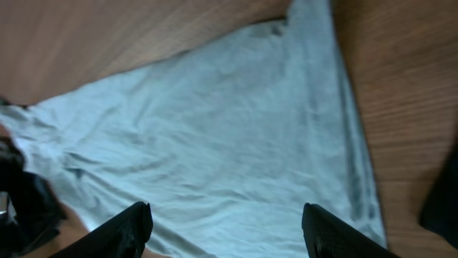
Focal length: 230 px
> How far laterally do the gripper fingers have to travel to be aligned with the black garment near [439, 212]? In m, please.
right: 0.131 m
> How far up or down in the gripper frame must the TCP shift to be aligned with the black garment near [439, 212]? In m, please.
down: 0.035 m
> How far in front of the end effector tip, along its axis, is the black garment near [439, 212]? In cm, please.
3.7 cm
